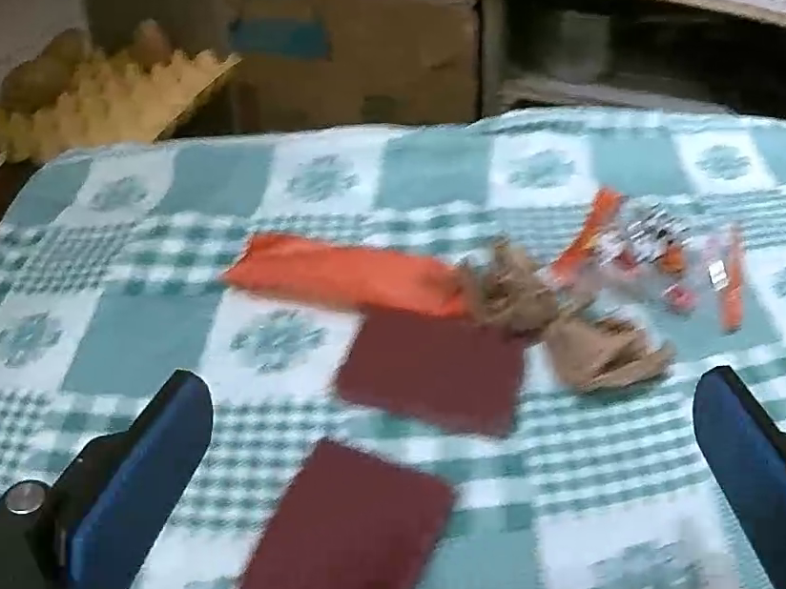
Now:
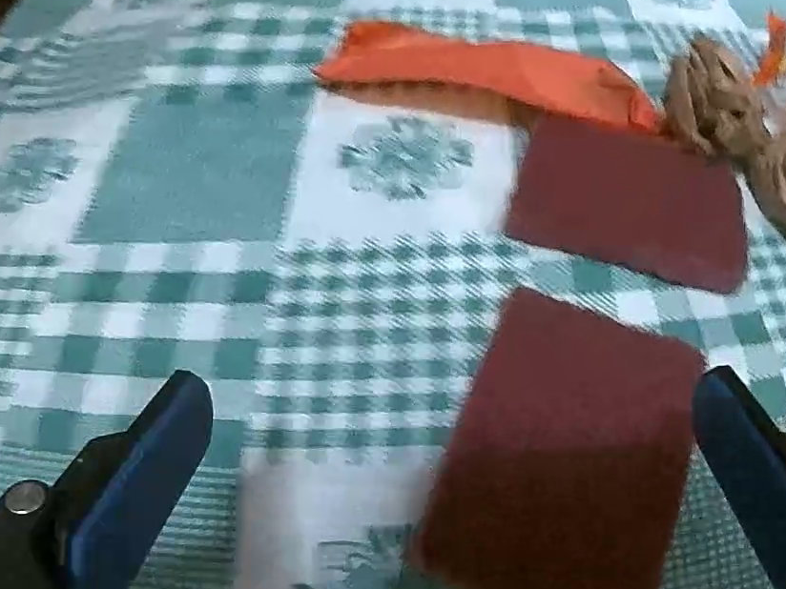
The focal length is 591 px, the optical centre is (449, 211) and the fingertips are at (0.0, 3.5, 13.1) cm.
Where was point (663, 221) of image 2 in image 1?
[450, 386]
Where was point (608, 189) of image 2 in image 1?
[411, 364]
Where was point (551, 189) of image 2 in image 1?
[369, 365]
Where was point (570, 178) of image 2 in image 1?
[385, 357]
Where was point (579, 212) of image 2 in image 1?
[387, 381]
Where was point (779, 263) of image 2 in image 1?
[557, 413]
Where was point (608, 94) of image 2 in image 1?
[428, 289]
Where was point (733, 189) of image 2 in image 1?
[519, 358]
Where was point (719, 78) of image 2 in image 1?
[506, 272]
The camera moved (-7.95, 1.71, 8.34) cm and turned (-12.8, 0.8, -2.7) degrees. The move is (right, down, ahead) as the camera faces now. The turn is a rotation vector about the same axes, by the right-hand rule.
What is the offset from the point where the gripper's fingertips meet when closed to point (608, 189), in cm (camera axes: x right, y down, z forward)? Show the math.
Same point in image 1: (411, 364)
Lens distortion: small
Without the rotation = (411, 364) rotated by (12.8, -0.8, 2.7) degrees = (400, 227)
Parallax in x = 400 - 608 = -208 px
Pixels from centre = 400 - 449 = -49 px
Depth = (focal length * move right - pixels from centre * move ahead) / parallax = (591 * (-7.95) - (-49) * 8.34) / (-208) = (-4698.45 - (-408.66)) / (-208) = -4289.79 / (-208) = 20.6 cm
Right of the camera ~ 5.7 cm
Down from the camera ~ -0.8 cm
Offset = (right, down, depth) - fingertips = (5.7, -0.8, 20.6) - (0.0, 3.5, 13.1) = (5.7, -4.3, 7.5) cm
Is that point where the fingertips would close? no
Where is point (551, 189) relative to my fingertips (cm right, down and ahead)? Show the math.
Same point in image 1: (369, 365)
Lens distortion: small
Without the rotation = (369, 365) rotated by (12.8, -0.8, 2.7) degrees = (359, 226)
Parallax in x = 359 - 551 = -192 px
Pixels from centre = 359 - 449 = -90 px
Depth = (focal length * move right - pixels from centre * move ahead) / parallax = (591 * (-7.95) - (-90) * 8.34) / (-192) = (-4698.45 - (-750.6)) / (-192) = -3947.85 / (-192) = 20.6 cm
Right of the camera = (x - centre x) * depth / focal length = (551 - 449) * 20.6 / 591 = 3.6 cm
Down from the camera = (y - centre y) * depth / focal length = (189 - 211) * 20.6 / 591 = -0.8 cm
Offset = (right, down, depth) - fingertips = (3.6, -0.8, 20.6) - (0.0, 3.5, 13.1) = (3.6, -4.3, 7.5) cm
Is that point where the fingertips would close? no
